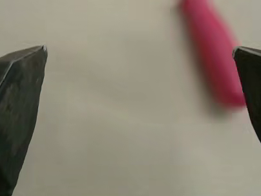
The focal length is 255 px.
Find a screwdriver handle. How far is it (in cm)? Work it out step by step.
Pixel: (211, 46)
Edge pixels: (198, 53), (233, 40)
Span in the image = sqrt((233 - 198)^2 + (53 - 40)^2) = 37 px
Actual span ≈ 2.2 cm
Depth = focal length * actual span / span in the image = 255 * 2.2 / 37 = 15.2 cm
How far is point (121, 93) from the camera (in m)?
0.136
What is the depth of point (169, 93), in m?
0.143
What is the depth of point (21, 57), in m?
0.074
